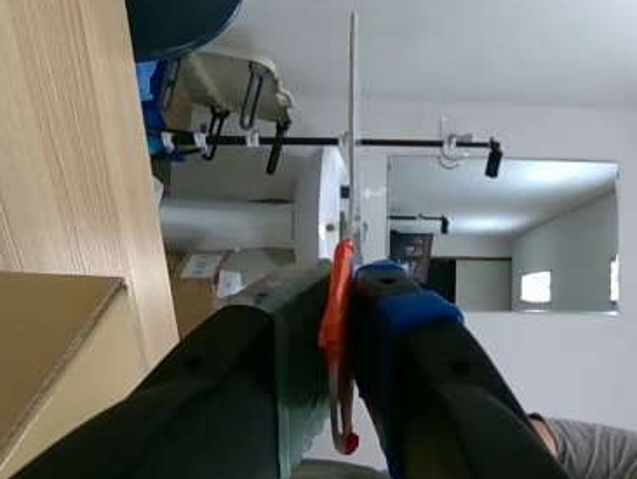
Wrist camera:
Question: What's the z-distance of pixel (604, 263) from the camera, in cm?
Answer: 244.4 centimetres

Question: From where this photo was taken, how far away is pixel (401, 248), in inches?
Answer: 105.9 inches

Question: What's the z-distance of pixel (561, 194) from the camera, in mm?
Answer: 2578 millimetres

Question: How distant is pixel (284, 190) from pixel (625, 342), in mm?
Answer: 1352 millimetres

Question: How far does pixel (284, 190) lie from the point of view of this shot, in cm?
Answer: 244.8 centimetres

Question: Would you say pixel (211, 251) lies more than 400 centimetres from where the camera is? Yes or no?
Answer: No

